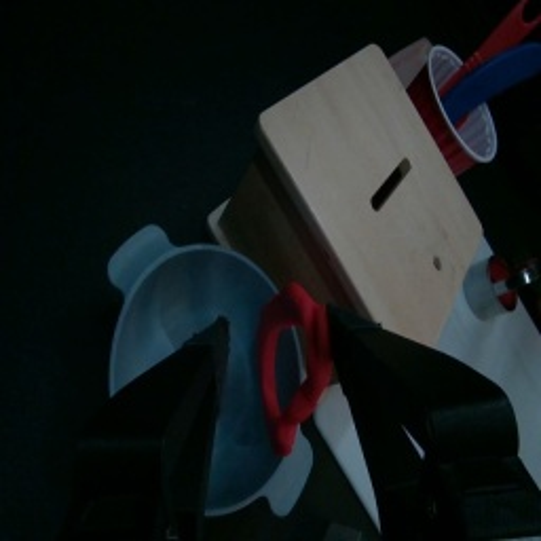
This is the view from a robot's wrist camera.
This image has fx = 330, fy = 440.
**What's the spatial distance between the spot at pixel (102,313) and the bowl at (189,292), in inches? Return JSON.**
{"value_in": 2.7}

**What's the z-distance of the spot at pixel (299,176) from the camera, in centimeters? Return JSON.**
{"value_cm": 22.0}

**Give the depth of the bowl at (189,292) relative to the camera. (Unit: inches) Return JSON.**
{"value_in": 10.2}

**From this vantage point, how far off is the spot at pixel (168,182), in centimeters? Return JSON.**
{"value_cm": 31.2}

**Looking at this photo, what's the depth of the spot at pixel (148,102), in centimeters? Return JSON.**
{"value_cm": 32.6}

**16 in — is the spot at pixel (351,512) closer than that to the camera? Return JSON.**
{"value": true}

